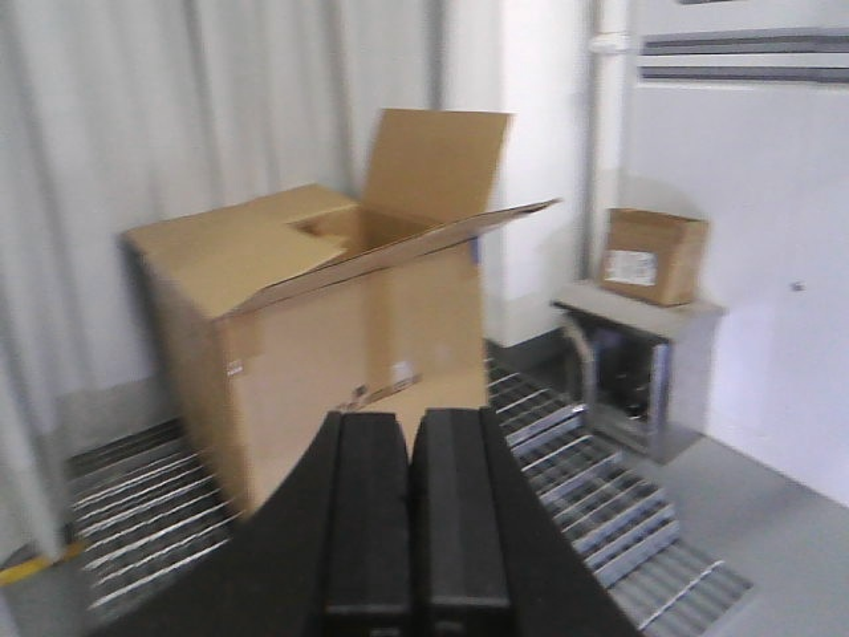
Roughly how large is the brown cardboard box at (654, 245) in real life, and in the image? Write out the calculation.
Actual span ≈ 20.5 cm
Edges: (645, 299), (660, 214)
Span in pixels = √((660 - 645)² + (299 - 214)²) = 86 px
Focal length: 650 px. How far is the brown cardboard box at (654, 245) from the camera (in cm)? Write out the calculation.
Depth = focal length · actual span / span in pixels = 650 · 20.5 / 86 = 154.9 cm
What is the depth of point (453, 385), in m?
1.25
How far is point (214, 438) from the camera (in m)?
1.20
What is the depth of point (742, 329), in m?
1.54
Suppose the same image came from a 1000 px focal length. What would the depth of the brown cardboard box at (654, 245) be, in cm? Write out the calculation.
Depth = focal length · actual span / span in pixels = 1000 · 20.5 / 86 = 238.4 cm
